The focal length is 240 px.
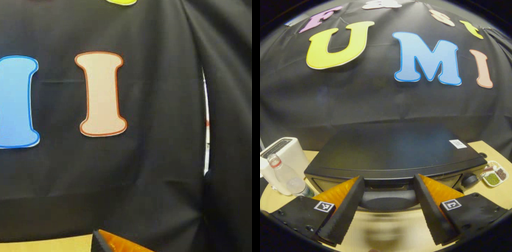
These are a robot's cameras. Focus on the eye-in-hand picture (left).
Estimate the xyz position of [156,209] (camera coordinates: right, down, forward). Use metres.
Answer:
(0.133, 0.336, 0.827)

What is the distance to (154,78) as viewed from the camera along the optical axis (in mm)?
840

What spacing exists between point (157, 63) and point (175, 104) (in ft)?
0.59

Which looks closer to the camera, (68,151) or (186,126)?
(68,151)

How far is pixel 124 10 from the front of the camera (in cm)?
79.9

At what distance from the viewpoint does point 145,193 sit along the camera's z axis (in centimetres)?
80.8

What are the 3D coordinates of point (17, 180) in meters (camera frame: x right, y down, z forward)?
(-0.294, 0.176, 0.588)

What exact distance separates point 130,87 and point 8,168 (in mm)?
482

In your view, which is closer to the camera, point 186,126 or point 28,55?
point 28,55

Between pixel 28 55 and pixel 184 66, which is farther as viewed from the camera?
pixel 184 66

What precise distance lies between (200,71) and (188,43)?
131 millimetres

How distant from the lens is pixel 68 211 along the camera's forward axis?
0.67 metres

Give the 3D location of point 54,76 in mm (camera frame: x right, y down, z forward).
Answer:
(-200, -165, 649)

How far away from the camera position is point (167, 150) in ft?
2.77

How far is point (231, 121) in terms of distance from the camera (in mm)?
792

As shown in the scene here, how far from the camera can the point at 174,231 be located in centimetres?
82.4

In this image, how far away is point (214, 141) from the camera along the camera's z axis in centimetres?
84.7

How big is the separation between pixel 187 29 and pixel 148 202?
2.529ft

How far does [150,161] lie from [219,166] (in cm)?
26.9

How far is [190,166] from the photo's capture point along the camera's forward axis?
88.9cm

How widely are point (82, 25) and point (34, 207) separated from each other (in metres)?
0.66
